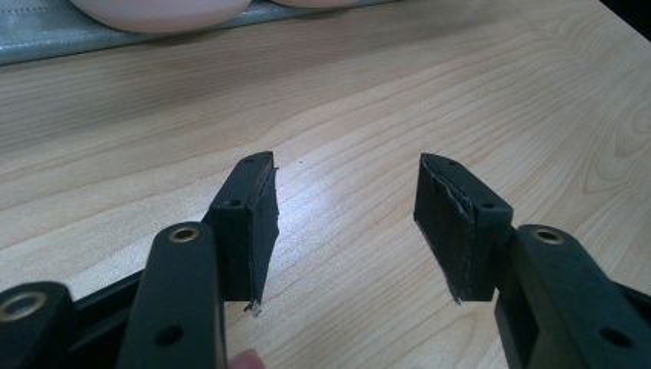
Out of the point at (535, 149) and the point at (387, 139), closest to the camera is the point at (387, 139).
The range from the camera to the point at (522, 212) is 19.4 cm.
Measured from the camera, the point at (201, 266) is 6.5 cm away.
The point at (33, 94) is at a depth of 13.8 cm.
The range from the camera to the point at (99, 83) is 15.0 cm.
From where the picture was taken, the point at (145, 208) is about 12.9 cm away.
